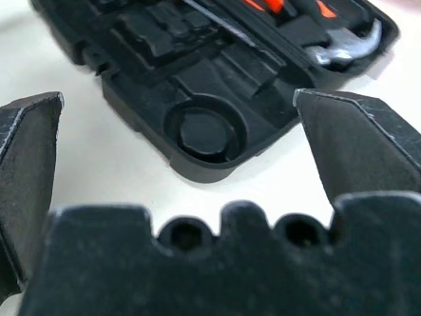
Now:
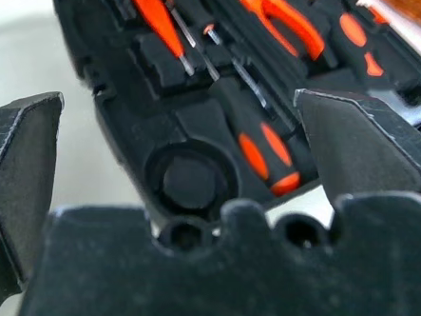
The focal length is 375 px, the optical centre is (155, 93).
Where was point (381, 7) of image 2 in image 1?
out of view
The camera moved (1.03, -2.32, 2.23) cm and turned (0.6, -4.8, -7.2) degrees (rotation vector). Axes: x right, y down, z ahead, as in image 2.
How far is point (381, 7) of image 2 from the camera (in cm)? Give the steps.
Same point in image 1: out of view, so can't triangulate
Estimated depth ≈ 39.6 cm
